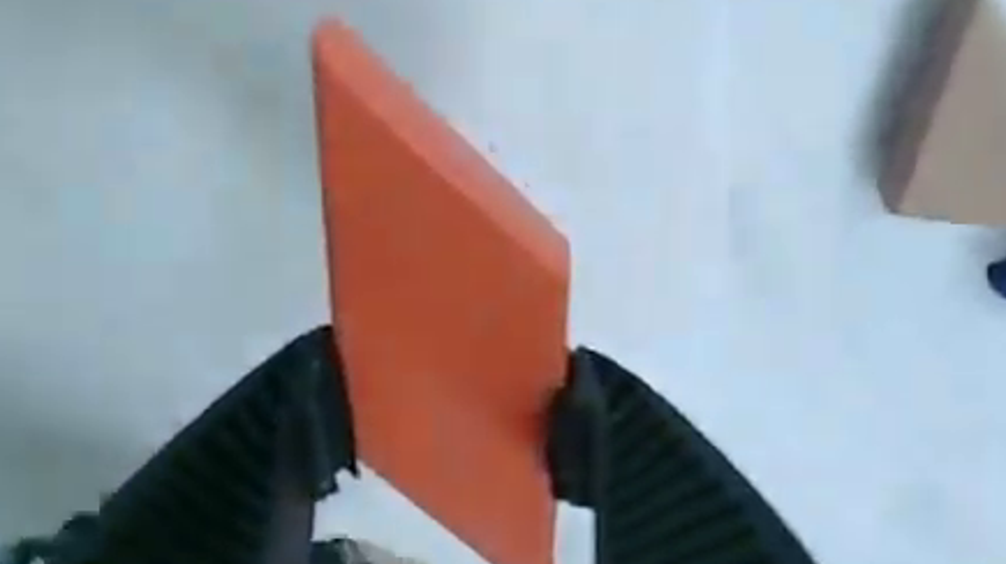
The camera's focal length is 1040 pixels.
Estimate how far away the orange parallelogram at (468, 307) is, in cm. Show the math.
Physical size ≈ 2.7 cm
Opposite edges: (331, 318), (568, 300)
Apparent size = √((568 − 331)² + (318 − 300)²) = 238 px
Depth = focal length × physical size ÷ apparent size = 1040 × 2.7 ÷ 238 = 11.8 cm
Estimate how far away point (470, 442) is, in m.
0.125
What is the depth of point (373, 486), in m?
0.193
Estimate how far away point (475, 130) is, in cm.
15.1
